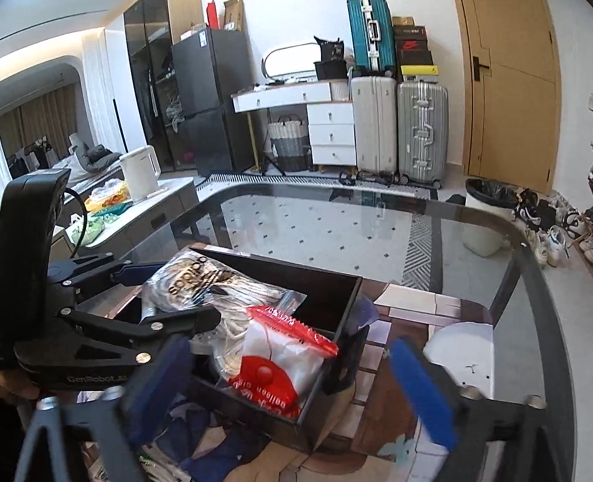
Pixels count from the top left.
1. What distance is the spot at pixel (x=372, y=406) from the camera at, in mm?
I'd estimate 170mm.
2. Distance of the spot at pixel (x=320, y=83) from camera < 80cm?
Nope.
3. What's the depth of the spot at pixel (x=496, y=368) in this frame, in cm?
Maybe 17.4cm.
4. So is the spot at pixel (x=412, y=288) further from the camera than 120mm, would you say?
Yep.
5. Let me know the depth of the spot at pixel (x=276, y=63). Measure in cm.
I'd estimate 199.8cm.
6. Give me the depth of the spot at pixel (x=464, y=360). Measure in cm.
Somewhere near 18.8cm.
